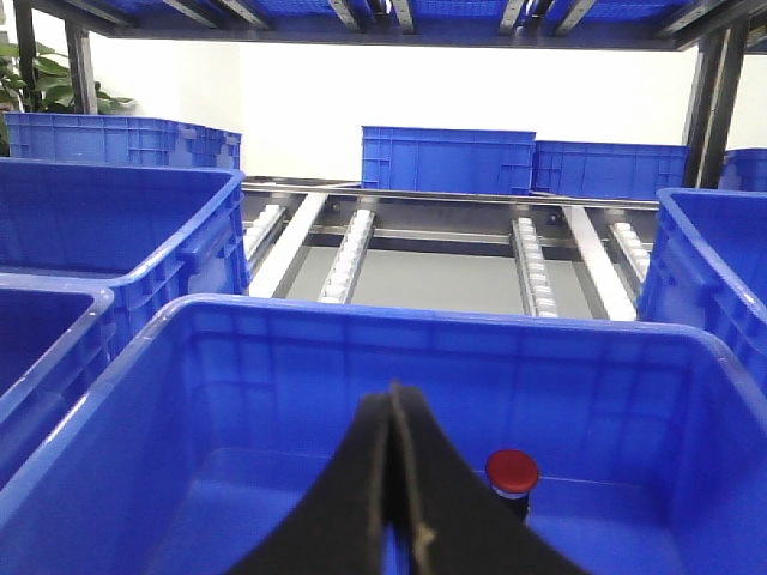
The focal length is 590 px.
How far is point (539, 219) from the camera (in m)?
1.12
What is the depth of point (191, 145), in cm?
172.5
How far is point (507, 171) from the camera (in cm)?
148.3
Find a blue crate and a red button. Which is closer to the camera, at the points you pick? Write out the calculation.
Blue crate: at (403, 158), depth ≈ 149.7 cm
Red button: at (512, 470), depth ≈ 44.1 cm
Comparison: 44.1 < 149.7
Closer to the camera: red button
